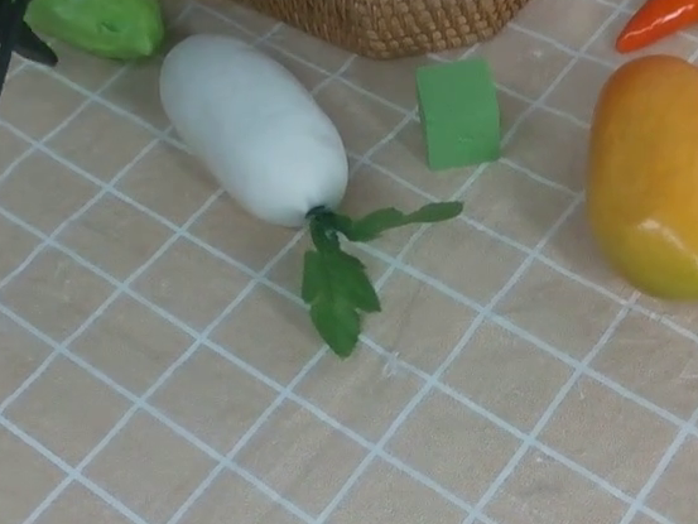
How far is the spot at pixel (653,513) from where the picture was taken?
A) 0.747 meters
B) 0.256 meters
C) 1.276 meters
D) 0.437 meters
D)

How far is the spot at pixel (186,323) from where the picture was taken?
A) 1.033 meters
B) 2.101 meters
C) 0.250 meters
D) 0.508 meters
D)

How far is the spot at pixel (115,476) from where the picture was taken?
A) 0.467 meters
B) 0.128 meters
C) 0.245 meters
A)

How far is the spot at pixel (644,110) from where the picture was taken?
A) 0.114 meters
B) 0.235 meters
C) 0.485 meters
C)

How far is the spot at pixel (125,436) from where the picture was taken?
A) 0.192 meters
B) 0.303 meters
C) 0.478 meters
C)

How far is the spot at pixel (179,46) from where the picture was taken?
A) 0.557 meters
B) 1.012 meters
A)

